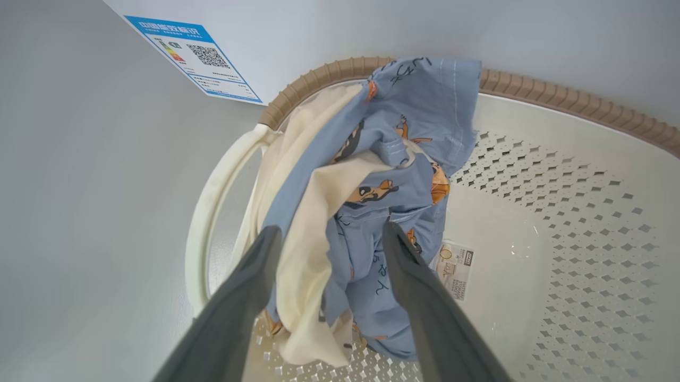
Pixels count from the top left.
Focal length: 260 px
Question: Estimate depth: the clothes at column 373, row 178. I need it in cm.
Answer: 13.6 cm.

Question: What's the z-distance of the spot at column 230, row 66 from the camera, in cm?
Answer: The depth is 21.5 cm.

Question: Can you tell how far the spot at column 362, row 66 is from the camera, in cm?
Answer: It's 15.7 cm away.

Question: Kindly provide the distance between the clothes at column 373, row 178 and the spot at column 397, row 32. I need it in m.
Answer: Roughly 0.080 m in a straight line.

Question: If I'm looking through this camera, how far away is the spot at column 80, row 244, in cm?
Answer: Close to 29.8 cm.

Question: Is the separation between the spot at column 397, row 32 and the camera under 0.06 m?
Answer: no

